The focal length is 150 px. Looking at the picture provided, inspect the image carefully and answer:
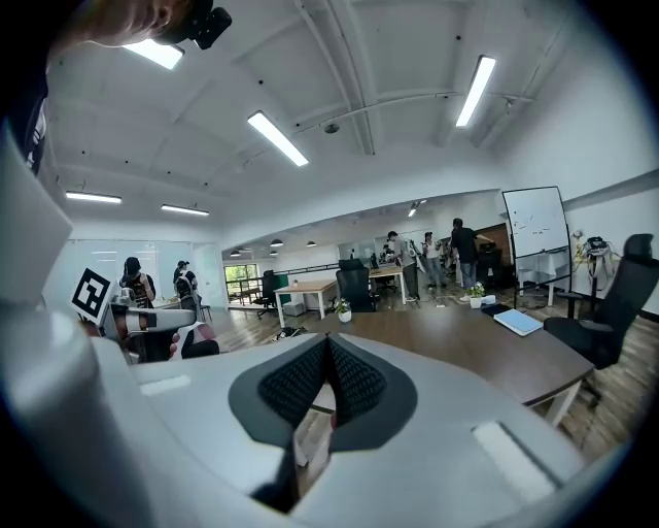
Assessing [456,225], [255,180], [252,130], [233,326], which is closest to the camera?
[252,130]

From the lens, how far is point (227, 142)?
2369 millimetres

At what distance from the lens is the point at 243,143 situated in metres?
2.536

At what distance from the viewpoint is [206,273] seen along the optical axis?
189.21 inches

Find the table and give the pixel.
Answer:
(463, 345)

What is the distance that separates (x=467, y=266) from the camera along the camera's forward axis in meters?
2.500

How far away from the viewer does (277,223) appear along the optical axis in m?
4.056

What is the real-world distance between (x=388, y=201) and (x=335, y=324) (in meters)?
2.852

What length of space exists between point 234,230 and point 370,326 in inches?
210.92

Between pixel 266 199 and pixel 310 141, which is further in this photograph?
pixel 266 199

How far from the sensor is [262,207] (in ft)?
13.904

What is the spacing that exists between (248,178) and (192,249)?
293.7cm

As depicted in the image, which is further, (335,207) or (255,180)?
(255,180)

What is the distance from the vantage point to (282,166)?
138.26 inches

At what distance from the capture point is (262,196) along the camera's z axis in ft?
13.858

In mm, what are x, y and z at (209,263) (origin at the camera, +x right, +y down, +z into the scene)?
(-4345, 199, 4811)

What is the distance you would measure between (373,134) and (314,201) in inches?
76.93

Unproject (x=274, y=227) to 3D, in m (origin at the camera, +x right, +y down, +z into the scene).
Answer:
(-1.520, -0.841, 4.098)
